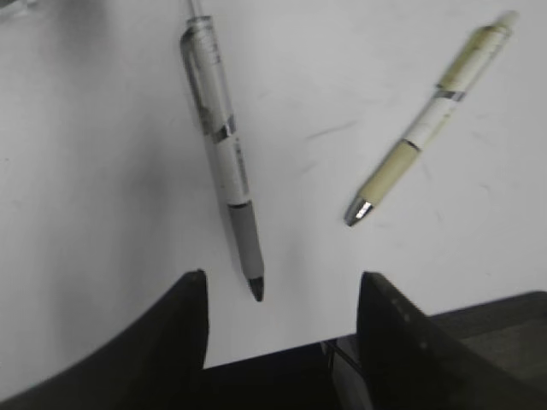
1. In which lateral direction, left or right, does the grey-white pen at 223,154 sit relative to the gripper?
Left
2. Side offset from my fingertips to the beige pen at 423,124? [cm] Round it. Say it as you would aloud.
Right by eight centimetres
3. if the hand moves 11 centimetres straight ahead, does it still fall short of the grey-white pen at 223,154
Nope
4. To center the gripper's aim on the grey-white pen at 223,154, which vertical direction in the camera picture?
Up
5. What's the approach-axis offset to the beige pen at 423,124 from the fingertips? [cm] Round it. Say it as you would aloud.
Thirteen centimetres
